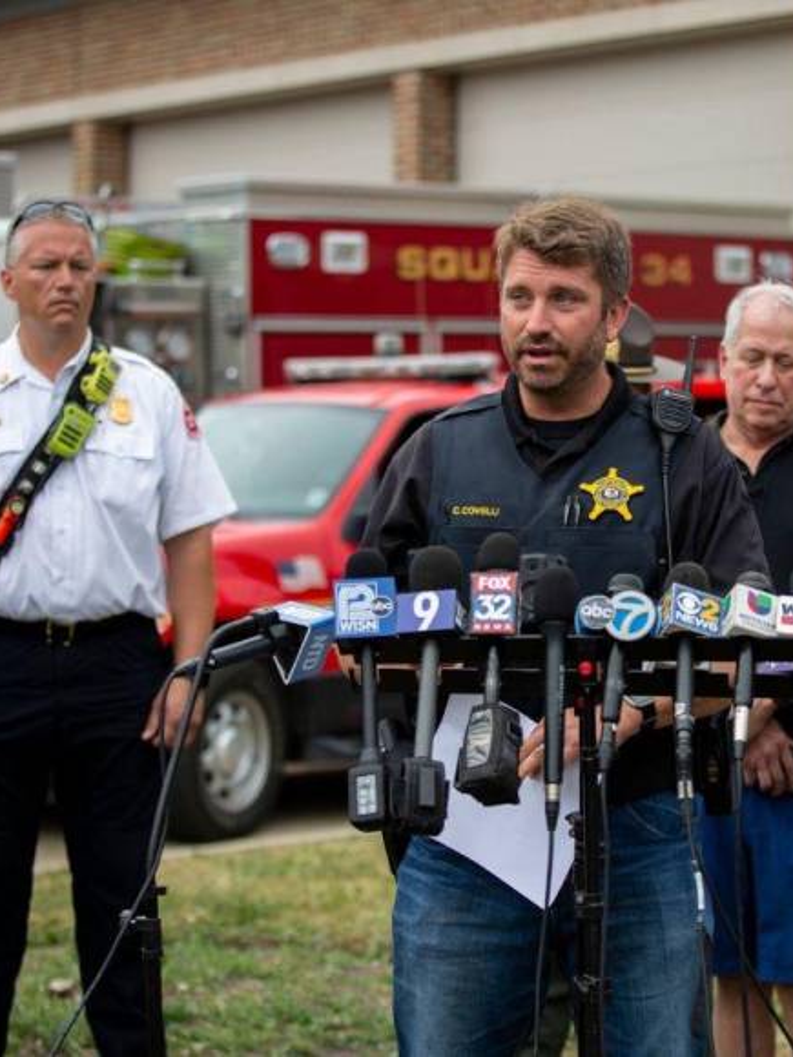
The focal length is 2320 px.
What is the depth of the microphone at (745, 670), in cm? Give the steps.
Edges: (756, 573), (762, 766)
Physical size parallel to the image plane ≈ 29.1 cm
Size in the image = √((762 - 756)² + (766 - 573)²) = 193 px
Distance from the camera = focal length · physical size / size in the image = 2320 · 29.1 / 193 = 349.8 cm
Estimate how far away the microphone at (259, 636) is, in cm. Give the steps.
Edges: (211, 642), (334, 642)
Physical size parallel to the image plane ≈ 20.2 cm
Size in the image = 334 - 211 = 123 px
Distance from the camera = focal length · physical size / size in the image = 2320 · 20.2 / 123 = 381.0 cm
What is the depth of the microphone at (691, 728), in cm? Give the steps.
Edges: (680, 562), (694, 812)
Physical size parallel to the image plane ≈ 37.5 cm
Size in the image = √((694 - 680)² + (812 - 562)²) = 250 px
Distance from the camera = focal length · physical size / size in the image = 2320 · 37.5 / 250 = 348.0 cm
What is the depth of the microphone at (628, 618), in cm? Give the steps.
Edges: (615, 575), (605, 774)
Physical size parallel to the image plane ≈ 29.9 cm
Size in the image = √((615 - 605)² + (774 - 575)²) = 199 px
Distance from the camera = focal length · physical size / size in the image = 2320 · 29.9 / 199 = 348.6 cm
